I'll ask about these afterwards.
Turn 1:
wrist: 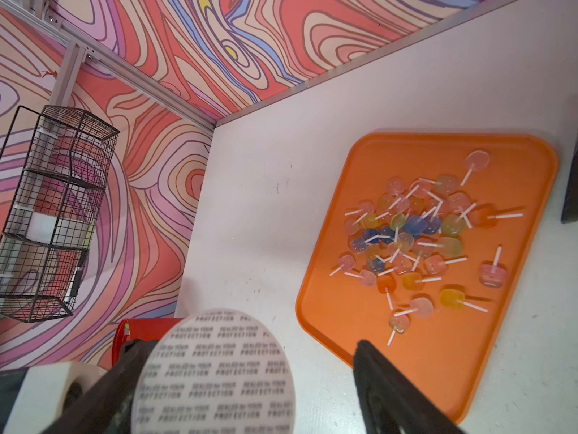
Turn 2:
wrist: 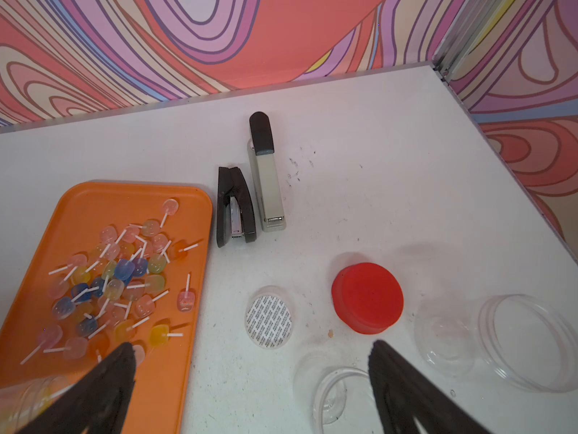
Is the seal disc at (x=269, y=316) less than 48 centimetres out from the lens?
Yep
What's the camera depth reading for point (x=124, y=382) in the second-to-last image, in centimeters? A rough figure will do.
That's 7 centimetres.
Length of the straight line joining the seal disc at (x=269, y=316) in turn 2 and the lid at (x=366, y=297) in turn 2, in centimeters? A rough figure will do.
~11 centimetres
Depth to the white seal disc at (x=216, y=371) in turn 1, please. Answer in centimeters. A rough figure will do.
Close to 8 centimetres.
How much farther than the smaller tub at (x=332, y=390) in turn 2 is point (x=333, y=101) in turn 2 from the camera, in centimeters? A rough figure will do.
18 centimetres behind.
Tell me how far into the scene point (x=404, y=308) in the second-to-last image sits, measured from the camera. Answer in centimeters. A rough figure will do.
It's about 33 centimetres away.
